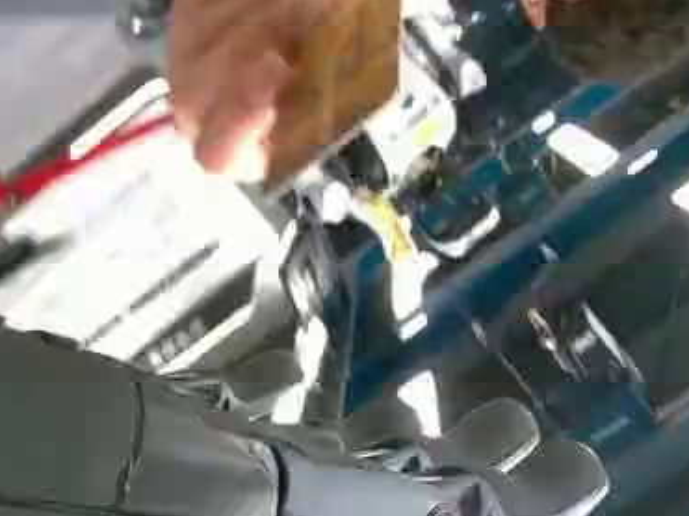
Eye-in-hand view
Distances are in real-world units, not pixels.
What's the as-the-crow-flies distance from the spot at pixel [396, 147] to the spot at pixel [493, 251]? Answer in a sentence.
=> Measured in 3D, the distance from the spot at pixel [396, 147] to the spot at pixel [493, 251] is 2.23 meters.
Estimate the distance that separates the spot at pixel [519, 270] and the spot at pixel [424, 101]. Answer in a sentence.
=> The distance separating the spot at pixel [519, 270] and the spot at pixel [424, 101] is roughly 2.26 meters.
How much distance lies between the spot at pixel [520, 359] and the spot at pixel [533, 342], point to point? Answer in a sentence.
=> The spot at pixel [533, 342] lies at a distance from the spot at pixel [520, 359] of about 0.06 meters.
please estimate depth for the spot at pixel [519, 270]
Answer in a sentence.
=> In this image, the depth of the spot at pixel [519, 270] is roughly 4.18 meters.
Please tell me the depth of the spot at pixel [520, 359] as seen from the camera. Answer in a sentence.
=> Seen from the camera, the spot at pixel [520, 359] lies at a depth of 2.37 meters.
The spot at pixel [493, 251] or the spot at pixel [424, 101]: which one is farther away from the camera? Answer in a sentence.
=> For the spot at pixel [493, 251] versus the spot at pixel [424, 101], the deeper object is the spot at pixel [493, 251].
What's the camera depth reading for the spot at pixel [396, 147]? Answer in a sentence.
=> The camera's distance to the spot at pixel [396, 147] comes out to 2.09 meters.
